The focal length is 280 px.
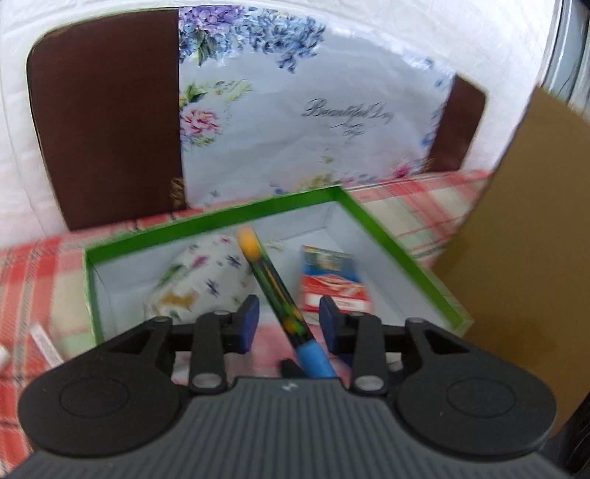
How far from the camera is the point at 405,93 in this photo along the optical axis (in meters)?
0.371

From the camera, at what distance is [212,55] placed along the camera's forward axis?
22.5 cm

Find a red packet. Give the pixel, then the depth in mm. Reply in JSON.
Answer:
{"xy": [332, 284], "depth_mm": 243}

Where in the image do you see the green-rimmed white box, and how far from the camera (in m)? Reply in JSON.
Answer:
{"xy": [381, 233], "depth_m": 0.277}

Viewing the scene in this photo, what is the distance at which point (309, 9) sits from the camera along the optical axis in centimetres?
24.4

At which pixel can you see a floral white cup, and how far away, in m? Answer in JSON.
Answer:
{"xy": [199, 278], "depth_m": 0.184}

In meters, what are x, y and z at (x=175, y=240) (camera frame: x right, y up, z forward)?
(-0.100, -0.002, 0.233)

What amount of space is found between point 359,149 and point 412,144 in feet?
0.456

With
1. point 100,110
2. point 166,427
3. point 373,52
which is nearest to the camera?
point 166,427

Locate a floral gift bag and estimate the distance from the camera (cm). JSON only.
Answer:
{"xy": [306, 117], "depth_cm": 33.2}

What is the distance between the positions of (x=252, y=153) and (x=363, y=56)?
0.201m

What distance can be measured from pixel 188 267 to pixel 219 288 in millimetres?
32

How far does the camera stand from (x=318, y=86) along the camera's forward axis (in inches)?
11.99

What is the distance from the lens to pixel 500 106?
0.577 metres

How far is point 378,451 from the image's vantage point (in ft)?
0.130

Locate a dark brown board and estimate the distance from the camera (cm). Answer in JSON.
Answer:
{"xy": [107, 128], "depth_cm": 22.6}

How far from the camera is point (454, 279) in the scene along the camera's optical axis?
0.278 meters

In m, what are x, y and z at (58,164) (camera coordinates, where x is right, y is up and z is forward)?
(-0.255, 0.083, 0.218)

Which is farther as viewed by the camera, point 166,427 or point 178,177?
point 178,177

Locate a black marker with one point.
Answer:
(275, 286)

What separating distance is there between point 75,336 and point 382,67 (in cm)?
49.1

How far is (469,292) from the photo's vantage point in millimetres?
255

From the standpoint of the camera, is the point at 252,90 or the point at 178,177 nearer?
the point at 252,90
